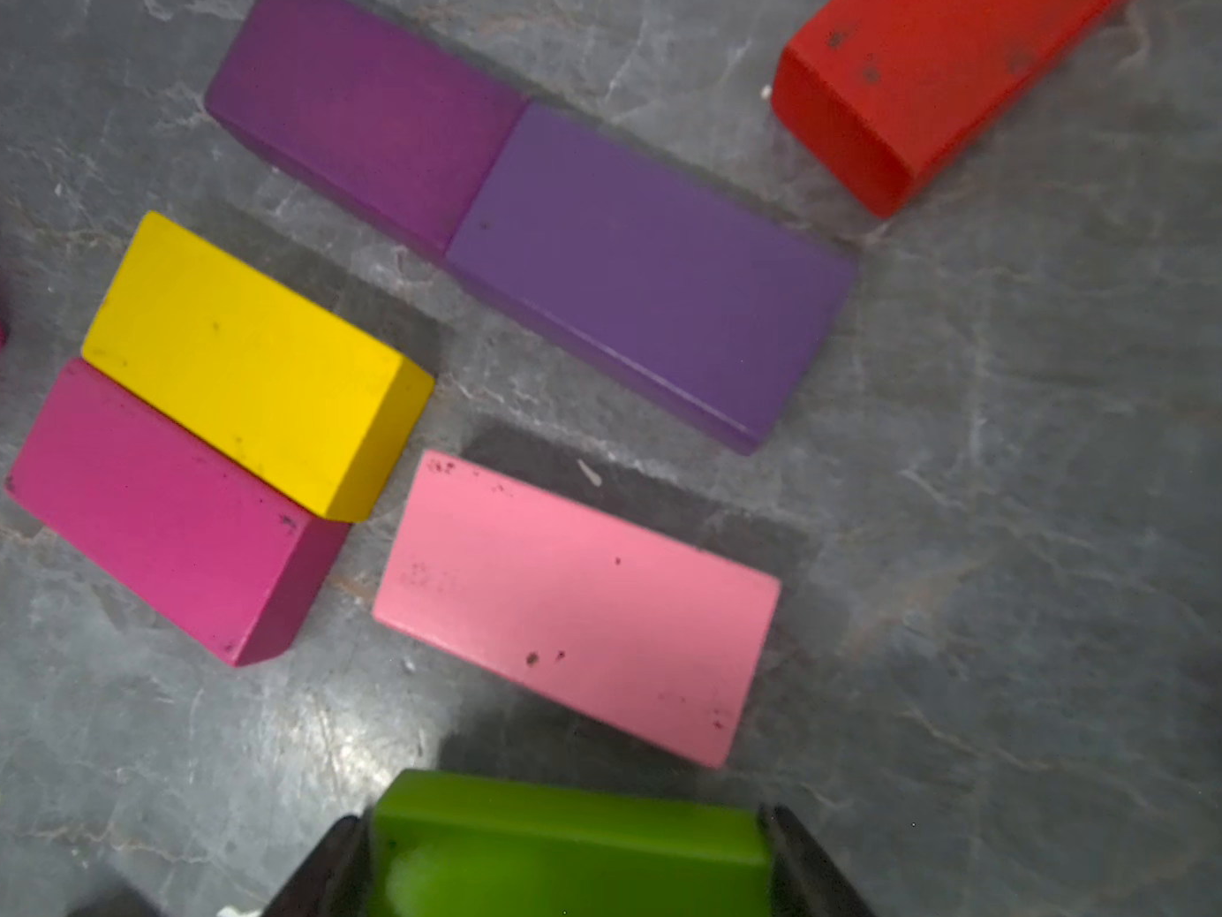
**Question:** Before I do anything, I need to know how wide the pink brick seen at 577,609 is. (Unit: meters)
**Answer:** 0.028 m

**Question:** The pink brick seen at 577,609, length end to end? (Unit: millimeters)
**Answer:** 60 mm

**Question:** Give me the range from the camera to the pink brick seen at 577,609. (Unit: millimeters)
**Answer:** 93 mm

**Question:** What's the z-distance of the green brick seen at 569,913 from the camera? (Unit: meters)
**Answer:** 0.086 m

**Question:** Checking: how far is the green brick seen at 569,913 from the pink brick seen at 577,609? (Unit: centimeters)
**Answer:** 4.1 cm

